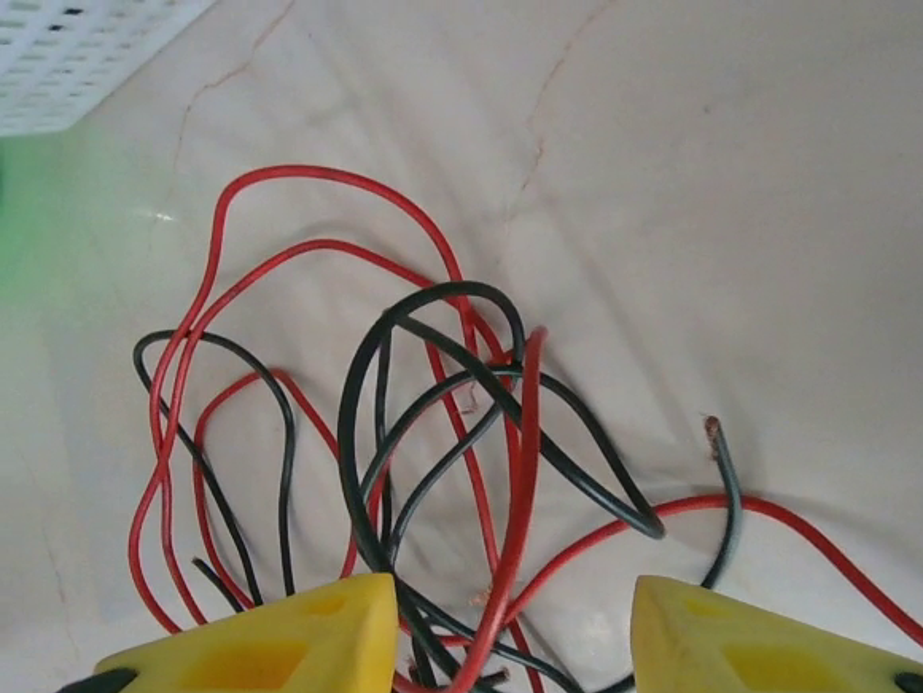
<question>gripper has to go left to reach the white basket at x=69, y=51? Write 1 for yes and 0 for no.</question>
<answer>1</answer>
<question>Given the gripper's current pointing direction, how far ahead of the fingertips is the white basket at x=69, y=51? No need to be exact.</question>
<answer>Roughly 16cm</answer>
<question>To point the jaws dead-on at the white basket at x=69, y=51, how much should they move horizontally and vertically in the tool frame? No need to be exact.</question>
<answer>Left: 15cm and up: 8cm</answer>
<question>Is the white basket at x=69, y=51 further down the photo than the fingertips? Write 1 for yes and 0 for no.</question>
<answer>0</answer>
